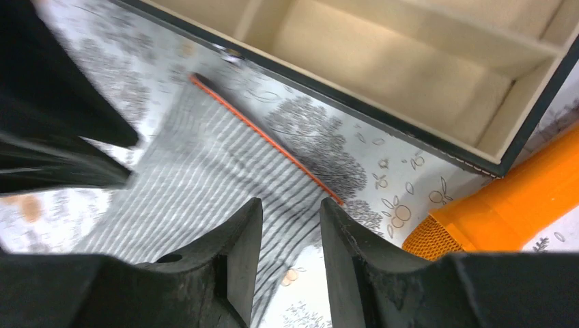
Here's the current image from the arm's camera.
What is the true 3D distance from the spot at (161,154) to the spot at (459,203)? ~23.3cm
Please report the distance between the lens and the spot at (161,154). ~26.0cm
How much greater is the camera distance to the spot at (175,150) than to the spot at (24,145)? ~13.7cm
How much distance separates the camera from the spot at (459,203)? ~17.0cm
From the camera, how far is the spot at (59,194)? ~29.6cm
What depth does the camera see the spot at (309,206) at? ~22.5cm
